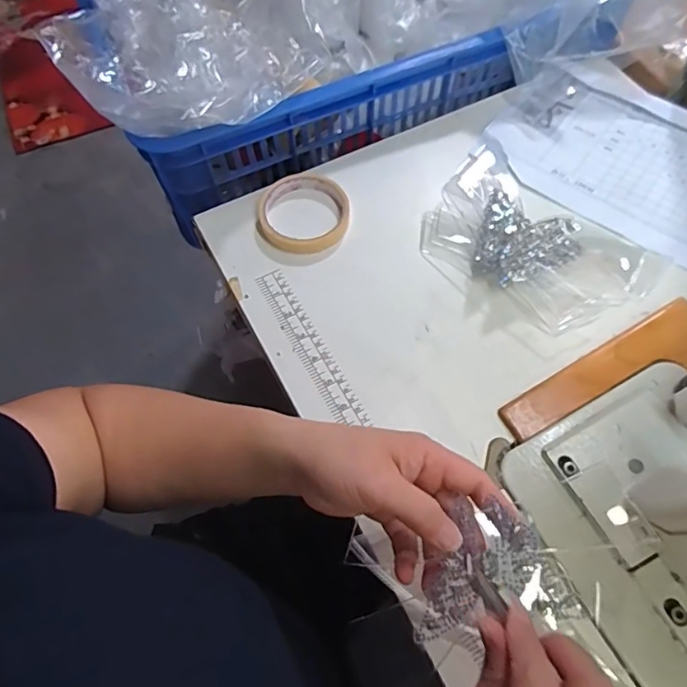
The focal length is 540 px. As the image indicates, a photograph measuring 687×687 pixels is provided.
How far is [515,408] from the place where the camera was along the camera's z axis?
0.445 meters

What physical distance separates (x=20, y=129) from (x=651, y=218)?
174.8cm

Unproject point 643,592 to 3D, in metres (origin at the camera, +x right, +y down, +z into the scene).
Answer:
(0.210, 0.174, 0.377)

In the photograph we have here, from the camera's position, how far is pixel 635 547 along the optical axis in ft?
1.262

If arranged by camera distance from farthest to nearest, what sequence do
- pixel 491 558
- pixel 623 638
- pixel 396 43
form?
pixel 396 43 > pixel 623 638 > pixel 491 558

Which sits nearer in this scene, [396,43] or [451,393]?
[451,393]

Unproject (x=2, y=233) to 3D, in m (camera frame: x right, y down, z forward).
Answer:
(-0.941, -0.303, 1.486)

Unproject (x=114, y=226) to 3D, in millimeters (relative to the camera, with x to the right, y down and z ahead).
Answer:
(-669, -340, 1572)

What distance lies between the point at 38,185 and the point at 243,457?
5.154 feet

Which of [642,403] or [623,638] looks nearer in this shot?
[623,638]

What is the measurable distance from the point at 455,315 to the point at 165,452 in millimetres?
274

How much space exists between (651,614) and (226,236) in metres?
0.472

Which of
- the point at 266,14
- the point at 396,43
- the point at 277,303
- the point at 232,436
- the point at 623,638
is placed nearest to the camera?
the point at 232,436

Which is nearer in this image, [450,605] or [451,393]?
[450,605]

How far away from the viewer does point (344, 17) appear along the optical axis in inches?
23.07

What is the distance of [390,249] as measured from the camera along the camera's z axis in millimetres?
520

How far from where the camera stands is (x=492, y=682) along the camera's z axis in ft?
0.864

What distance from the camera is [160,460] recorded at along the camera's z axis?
0.366 metres

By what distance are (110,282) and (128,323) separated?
139 mm

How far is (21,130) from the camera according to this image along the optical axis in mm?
1612

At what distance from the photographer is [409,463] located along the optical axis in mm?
308

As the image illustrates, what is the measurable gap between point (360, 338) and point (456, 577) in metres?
0.229

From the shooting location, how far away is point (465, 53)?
574 mm
